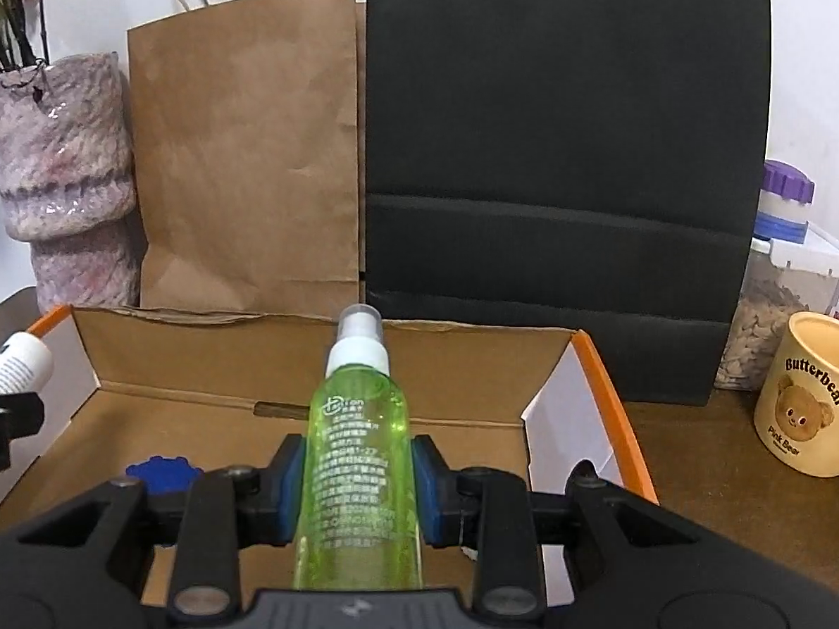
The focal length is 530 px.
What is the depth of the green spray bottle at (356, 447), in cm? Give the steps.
Actual size ≈ 2.4 cm
Edge pixels: (306, 447), (411, 447)
Apparent size = 411 - 306 = 105 px
Distance = focal length * actual size / apparent size = 530 * 2.4 / 105 = 12.1 cm
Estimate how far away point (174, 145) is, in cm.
38.7
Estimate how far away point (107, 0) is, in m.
0.388
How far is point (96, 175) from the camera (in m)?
0.377
